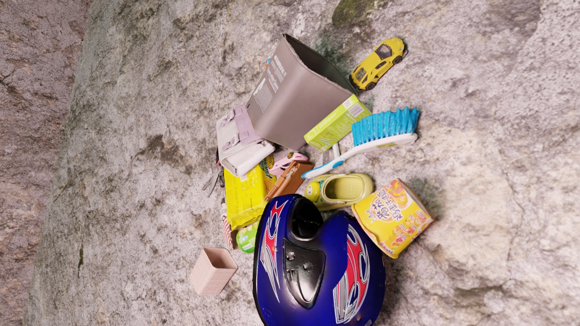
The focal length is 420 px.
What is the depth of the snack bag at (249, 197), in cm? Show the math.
Edges: (271, 154), (232, 230)
Physical span ≈ 24.3 cm
Apparent span = √((271 − 232)² + (230 − 154)²) = 85 px
Distance = focal length × physical span / apparent span = 420 × 24.3 / 85 = 120.1 cm
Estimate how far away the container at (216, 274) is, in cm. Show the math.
Edges: (191, 269), (237, 269)
Physical span ≈ 13.2 cm
Apparent span = 237 − 191 = 46 px
Distance = focal length × physical span / apparent span = 420 × 13.2 / 46 = 120.5 cm
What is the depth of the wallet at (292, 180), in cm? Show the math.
Edges: (298, 160), (268, 201)
Physical span ≈ 13.0 cm
Apparent span = √((298 − 268)² + (201 − 160)²) = 51 px
Distance = focal length × physical span / apparent span = 420 × 13.0 / 51 = 107.1 cm
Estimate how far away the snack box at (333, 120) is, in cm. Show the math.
Edges: (312, 146), (362, 103)
Physical span ≈ 15.9 cm
Apparent span = √((362 − 312)² + (146 − 103)²) = 66 px
Distance = focal length × physical span / apparent span = 420 × 15.9 / 66 = 101.2 cm
